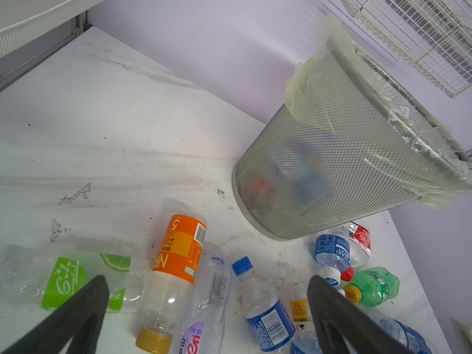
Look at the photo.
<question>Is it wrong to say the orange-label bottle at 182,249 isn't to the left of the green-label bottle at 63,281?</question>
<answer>No</answer>
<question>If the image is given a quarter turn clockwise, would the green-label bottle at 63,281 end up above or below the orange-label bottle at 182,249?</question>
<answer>Above</answer>
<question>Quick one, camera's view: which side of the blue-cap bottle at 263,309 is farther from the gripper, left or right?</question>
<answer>Right</answer>
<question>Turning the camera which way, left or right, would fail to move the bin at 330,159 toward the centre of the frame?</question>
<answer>Left</answer>
